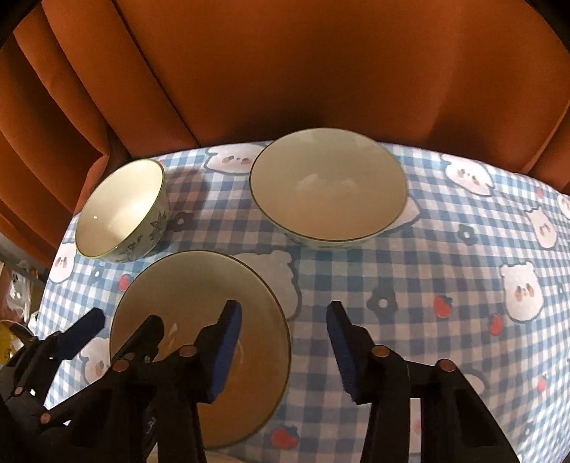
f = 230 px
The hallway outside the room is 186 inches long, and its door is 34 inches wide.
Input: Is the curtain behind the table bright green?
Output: No, it's orange-brown
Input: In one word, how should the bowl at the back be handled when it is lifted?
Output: Carefully
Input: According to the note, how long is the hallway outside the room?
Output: The hallway is 186 inches long.
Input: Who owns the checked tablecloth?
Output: Can't tell from the photo
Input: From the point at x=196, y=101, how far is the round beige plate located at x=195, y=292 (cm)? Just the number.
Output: 25.2
